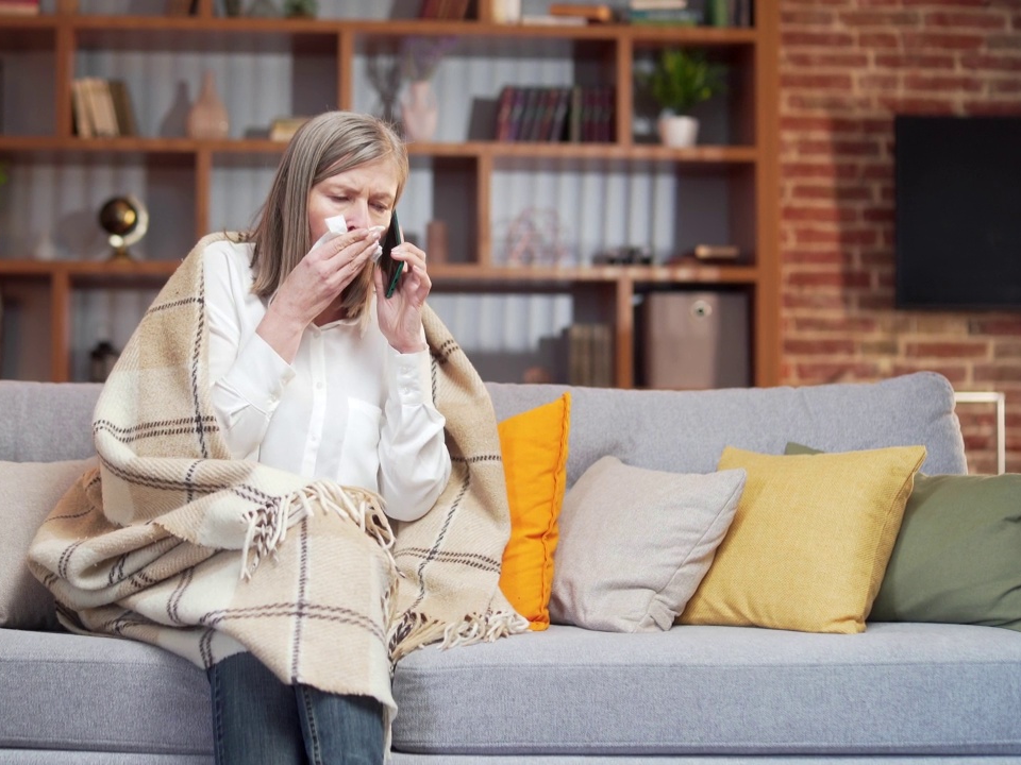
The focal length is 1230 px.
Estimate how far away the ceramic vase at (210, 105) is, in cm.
418.0
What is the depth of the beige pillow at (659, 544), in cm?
194.6
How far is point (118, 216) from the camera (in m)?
4.172
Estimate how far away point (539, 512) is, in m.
2.078
